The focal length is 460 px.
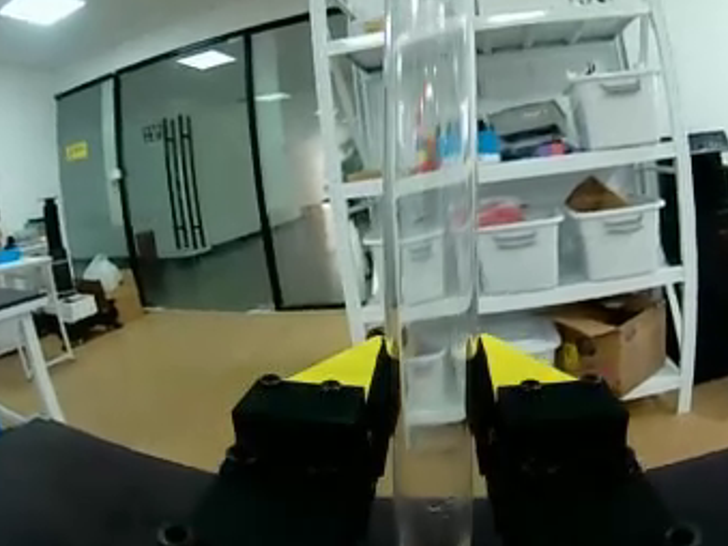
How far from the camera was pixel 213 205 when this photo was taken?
146.08 inches

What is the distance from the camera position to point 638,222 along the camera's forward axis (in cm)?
119.4

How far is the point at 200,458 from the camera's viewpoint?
1733 mm

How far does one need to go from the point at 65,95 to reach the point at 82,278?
2272 mm

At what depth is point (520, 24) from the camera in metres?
1.217

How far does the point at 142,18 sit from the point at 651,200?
4169 mm

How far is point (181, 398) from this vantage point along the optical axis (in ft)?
7.463

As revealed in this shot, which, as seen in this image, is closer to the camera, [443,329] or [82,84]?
[443,329]

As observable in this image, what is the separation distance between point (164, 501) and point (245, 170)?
3427 mm

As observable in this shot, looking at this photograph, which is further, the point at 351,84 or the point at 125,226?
the point at 125,226

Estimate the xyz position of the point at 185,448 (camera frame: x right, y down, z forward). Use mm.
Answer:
(-807, 804, 1817)

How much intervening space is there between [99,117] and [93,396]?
9.986 ft

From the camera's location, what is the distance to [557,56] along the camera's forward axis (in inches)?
61.93

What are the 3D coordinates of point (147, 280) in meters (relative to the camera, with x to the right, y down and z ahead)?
(-2.121, 0.166, 4.100)

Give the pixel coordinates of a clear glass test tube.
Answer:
[430,278]

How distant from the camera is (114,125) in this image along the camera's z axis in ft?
12.753

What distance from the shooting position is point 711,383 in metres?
1.398

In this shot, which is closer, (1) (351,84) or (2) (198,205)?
(1) (351,84)
